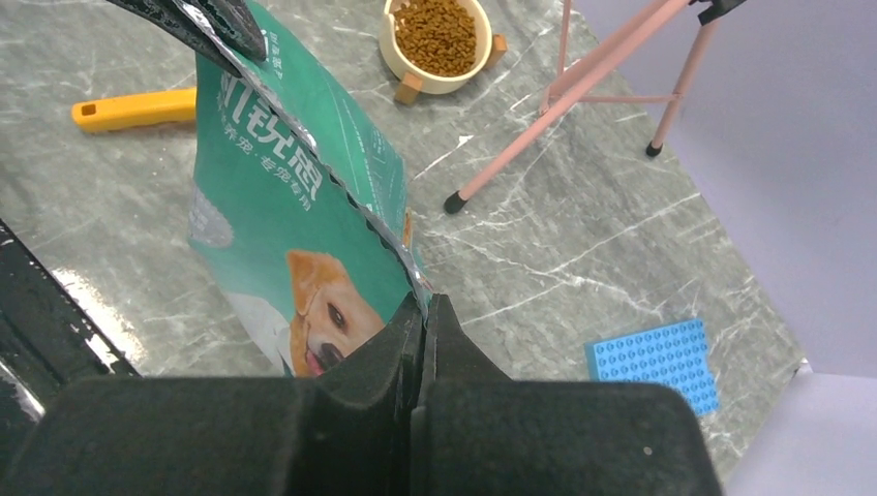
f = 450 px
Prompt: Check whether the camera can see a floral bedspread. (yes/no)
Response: no

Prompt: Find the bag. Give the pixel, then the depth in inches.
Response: 279,197, 7.5 inches

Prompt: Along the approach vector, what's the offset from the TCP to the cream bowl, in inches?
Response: 15.1 inches in the pointing direction.

